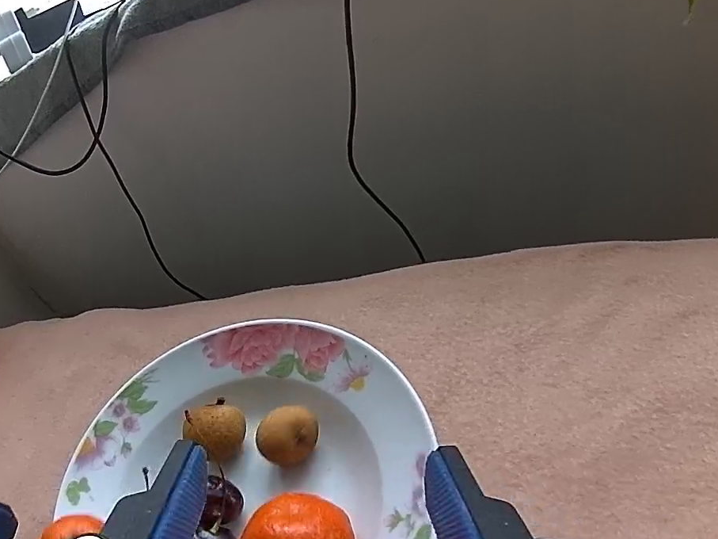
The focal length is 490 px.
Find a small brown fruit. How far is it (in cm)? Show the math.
Pixel: (288, 432)
Endpoints: (265, 457), (311, 411)
Apparent size = sqrt((311 - 265)**2 + (457 - 411)**2) = 65 px
Physical size ~ 2.8 cm
Distance = focal length * physical size / apparent size = 490 * 2.8 / 65 = 21.1 cm
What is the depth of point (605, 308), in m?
0.209
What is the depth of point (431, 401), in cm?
21.4
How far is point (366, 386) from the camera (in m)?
0.200
